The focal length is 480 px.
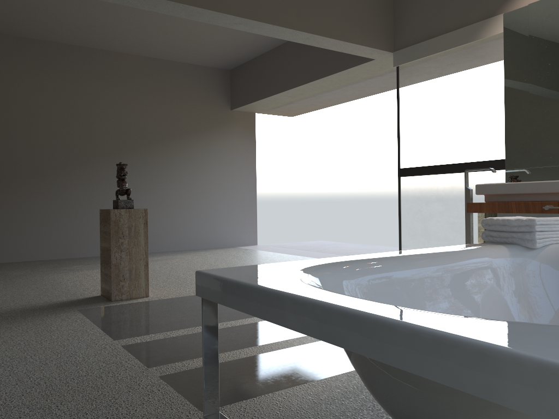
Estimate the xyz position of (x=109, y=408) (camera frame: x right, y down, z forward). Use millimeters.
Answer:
(-604, 727, 1726)

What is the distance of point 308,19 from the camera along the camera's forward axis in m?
4.53

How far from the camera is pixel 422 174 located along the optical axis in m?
4.97

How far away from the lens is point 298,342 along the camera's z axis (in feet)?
8.21

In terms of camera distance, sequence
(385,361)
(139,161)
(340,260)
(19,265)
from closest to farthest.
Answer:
(385,361)
(340,260)
(19,265)
(139,161)

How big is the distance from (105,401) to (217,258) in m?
4.65

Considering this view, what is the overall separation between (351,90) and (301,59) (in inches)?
34.1

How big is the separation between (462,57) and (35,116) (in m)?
8.23

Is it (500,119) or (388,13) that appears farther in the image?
(500,119)

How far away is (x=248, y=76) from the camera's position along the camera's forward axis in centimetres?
771

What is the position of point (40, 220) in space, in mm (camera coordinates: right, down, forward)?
(-3245, 217, 6562)

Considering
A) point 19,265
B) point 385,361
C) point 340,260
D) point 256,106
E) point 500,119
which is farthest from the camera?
point 256,106

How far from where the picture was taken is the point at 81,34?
641cm

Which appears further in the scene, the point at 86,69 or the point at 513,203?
the point at 86,69

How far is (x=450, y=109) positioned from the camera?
711 cm

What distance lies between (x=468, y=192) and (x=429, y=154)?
3.60 meters

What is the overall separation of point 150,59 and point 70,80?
1249 mm

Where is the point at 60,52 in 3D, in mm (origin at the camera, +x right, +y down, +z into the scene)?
(-3041, -2118, 6717)

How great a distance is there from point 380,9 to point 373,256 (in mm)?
3915

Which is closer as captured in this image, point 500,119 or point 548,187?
point 548,187

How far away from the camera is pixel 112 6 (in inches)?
217

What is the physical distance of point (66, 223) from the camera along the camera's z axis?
675cm

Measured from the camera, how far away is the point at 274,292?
1206mm
